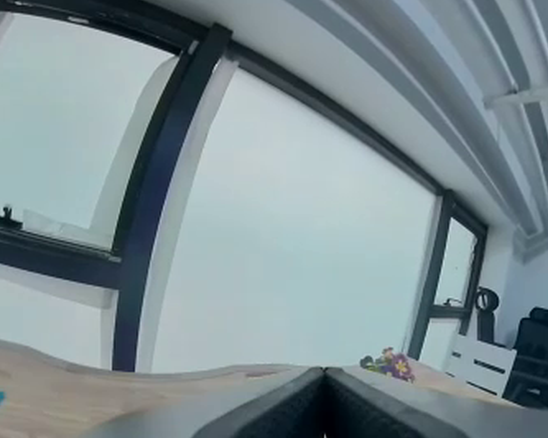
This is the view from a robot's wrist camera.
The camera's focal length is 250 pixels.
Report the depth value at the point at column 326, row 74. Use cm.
Approx. 91.5cm.
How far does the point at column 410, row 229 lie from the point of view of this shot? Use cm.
Approx. 139.9cm.
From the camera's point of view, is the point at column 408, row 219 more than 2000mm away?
Nope.
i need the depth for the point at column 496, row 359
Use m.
Approx. 0.795m.
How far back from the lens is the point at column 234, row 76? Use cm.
Approx. 92.7cm.
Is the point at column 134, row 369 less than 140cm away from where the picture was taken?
Yep.
